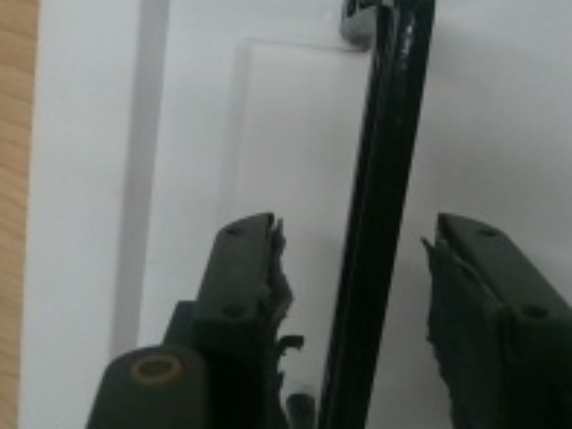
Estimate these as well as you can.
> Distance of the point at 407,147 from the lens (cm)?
10.2
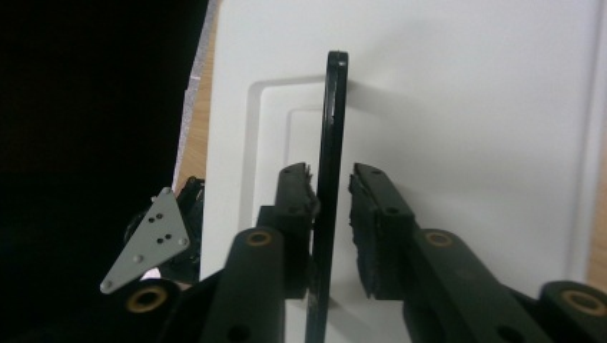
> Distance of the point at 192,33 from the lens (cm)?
110.1
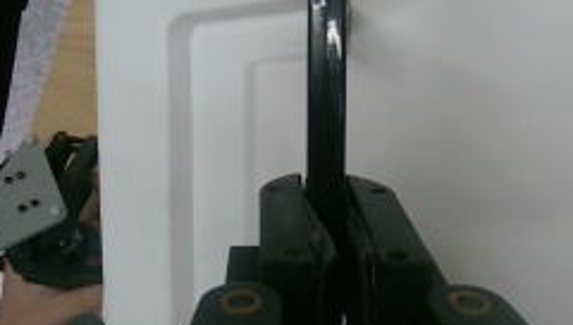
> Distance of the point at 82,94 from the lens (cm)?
44.7
